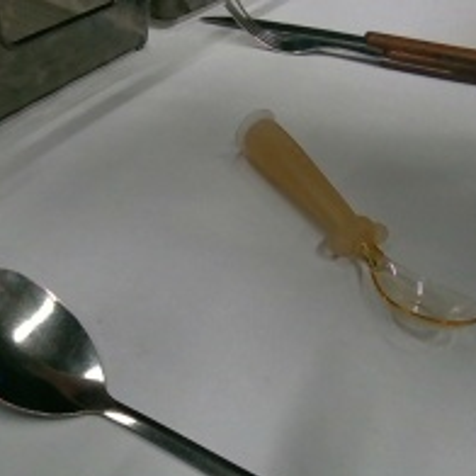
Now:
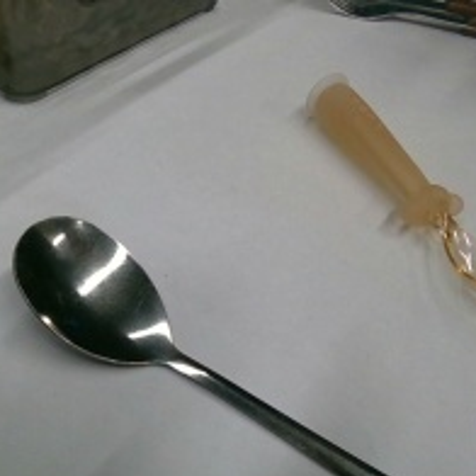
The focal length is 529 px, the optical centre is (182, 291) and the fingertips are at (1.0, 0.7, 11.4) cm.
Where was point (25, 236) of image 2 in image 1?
out of view
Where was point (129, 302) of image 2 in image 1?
[61, 351]
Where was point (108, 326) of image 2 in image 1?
[37, 378]
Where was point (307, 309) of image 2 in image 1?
[242, 346]
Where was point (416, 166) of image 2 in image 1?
[342, 198]
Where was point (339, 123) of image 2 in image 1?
[267, 158]
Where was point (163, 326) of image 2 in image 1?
[97, 374]
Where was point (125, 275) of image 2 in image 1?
[55, 323]
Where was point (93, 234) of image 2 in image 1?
[21, 283]
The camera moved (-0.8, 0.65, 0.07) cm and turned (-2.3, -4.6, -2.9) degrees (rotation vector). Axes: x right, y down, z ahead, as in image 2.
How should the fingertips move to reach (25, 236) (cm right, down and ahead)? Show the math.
Match in image 1: out of view, so can't triangulate
Depth by eye ≈ 14.8 cm
Right of the camera = (x − centre x) × depth / focal length = (25 − 182) × 14.8 / 529 = -4.4 cm
Down from the camera = (y − centre y) × depth / focal length = (236 − 291) × 14.8 / 529 = -1.5 cm
From the fingertips = (right, down, depth) − fingertips = (-4.4, -1.5, 14.8) − (1.0, 0.7, 11.4) = (-5.4, -2.2, 3.4) cm
Between the fingers? no
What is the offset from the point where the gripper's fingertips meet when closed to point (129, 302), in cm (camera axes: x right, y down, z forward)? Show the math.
Match in image 1: (61, 351)
Lens distortion: small
Corrected for the turn = (61, 351) rotated by (2.3, 4.6, 2.9) degrees = (103, 324)
Shift in x = 103 − 129 = -26 px
Pixels from centre = 103 − 182 = -79 px
Depth = (focal length × move right − pixels from centre × move ahead) / shift = (529 × (-0.8) − (-79) × 0.07) / (-26) = (-423.2 − (-5.53)) / (-26) = -417.67 / (-26) = 16.1 cm
Right of the camera = (x − centre x) × depth / focal length = (129 − 182) × 16.1 / 529 = -1.6 cm
Down from the camera = (y − centre y) × depth / focal length = (302 − 291) × 16.1 / 529 = 0.3 cm
From the fingertips = (right, down, depth) − fingertips = (-1.6, 0.3, 16.1) − (1.0, 0.7, 11.4) = (-2.6, -0.4, 4.7) cm
Between the fingers? no
